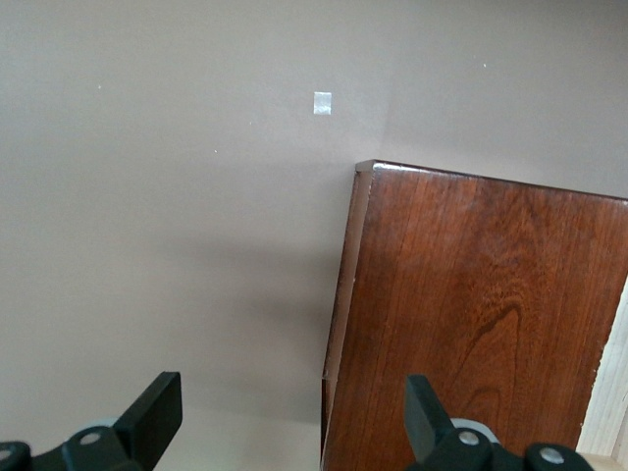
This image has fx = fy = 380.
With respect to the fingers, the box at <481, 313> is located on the right.
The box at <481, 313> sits 14.3 inches from the camera.
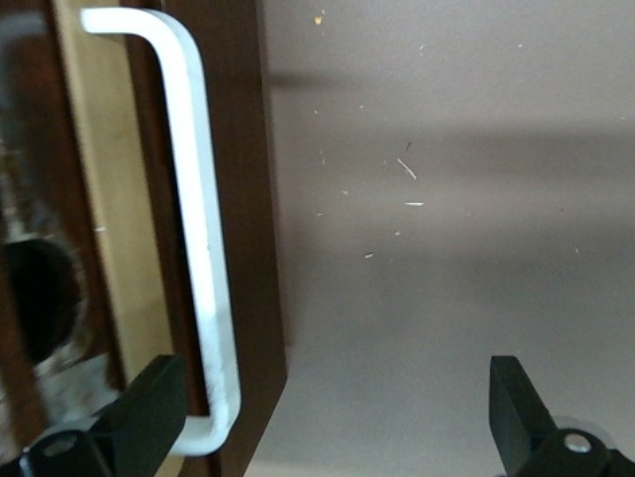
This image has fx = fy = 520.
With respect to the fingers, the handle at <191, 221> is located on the left.
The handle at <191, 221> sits 7.0 inches from the camera.
